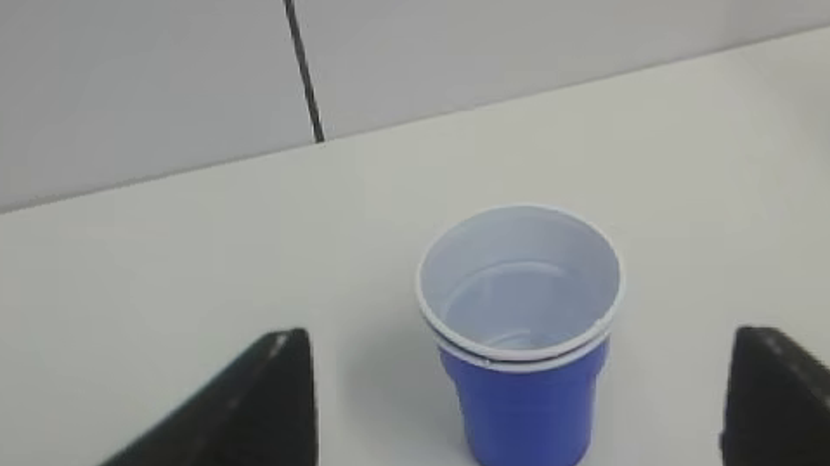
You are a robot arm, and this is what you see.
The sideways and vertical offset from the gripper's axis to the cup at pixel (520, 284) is 0.3cm right and 8.1cm down.
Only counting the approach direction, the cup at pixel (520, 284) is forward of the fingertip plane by 17.6cm.
